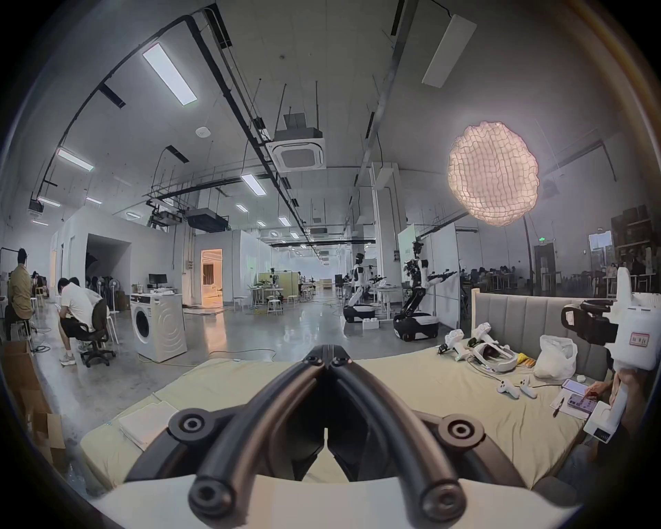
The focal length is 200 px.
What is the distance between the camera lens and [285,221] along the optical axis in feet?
25.15

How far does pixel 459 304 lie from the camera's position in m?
2.61

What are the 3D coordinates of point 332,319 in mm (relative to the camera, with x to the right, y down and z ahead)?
(34, 1376, 4837)

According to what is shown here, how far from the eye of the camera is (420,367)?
3.116 feet

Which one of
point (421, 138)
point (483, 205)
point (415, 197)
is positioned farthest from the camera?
point (415, 197)

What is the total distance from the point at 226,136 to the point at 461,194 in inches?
234.28

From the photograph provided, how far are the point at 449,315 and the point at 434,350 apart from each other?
222.3 centimetres

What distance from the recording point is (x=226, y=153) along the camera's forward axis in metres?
4.96

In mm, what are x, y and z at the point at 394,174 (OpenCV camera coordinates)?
(2327, -3329, 6450)

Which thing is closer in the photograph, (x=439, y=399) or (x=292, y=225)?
(x=439, y=399)

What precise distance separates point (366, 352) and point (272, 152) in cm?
361.9

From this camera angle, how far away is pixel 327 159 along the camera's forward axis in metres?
6.20

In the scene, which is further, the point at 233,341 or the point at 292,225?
the point at 292,225

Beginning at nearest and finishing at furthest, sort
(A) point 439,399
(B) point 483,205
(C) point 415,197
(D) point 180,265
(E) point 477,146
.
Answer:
(A) point 439,399 → (E) point 477,146 → (B) point 483,205 → (D) point 180,265 → (C) point 415,197

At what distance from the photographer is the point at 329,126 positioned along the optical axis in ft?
15.01

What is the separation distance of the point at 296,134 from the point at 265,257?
5.77 meters

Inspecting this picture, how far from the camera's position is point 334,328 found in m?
3.96

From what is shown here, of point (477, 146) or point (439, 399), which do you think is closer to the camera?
point (439, 399)

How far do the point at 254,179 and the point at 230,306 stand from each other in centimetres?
470.4

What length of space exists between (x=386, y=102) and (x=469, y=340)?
13.527ft

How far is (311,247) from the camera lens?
7806 millimetres

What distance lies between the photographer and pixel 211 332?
132.75 inches

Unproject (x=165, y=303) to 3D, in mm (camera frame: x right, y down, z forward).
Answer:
(-2067, 479, 1838)
